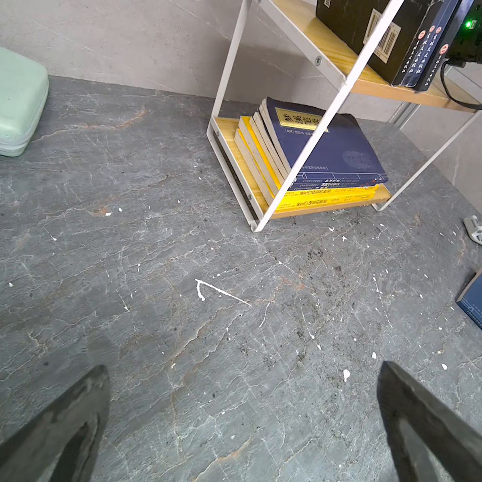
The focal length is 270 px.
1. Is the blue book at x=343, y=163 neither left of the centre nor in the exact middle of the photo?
Yes
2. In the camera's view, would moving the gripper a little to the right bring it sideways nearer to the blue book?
Yes
